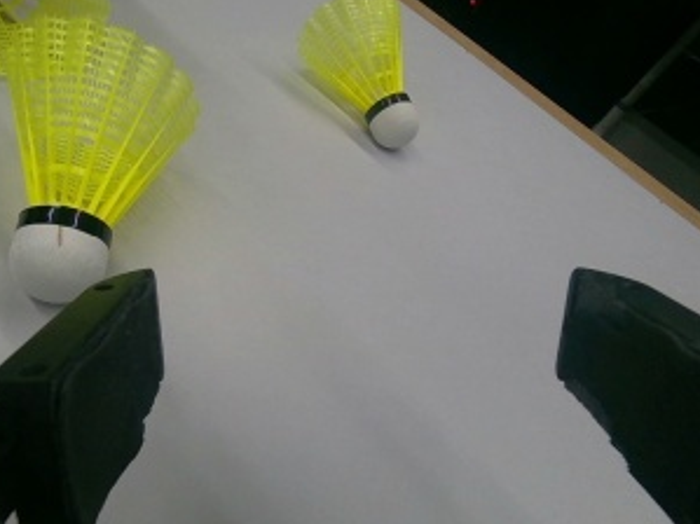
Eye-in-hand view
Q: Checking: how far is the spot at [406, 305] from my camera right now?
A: 0.216 metres
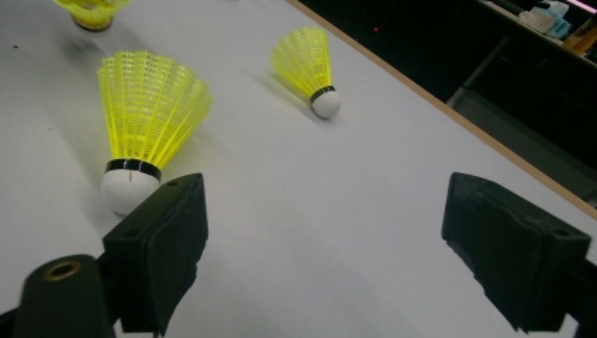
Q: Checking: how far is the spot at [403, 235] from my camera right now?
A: 0.229 metres
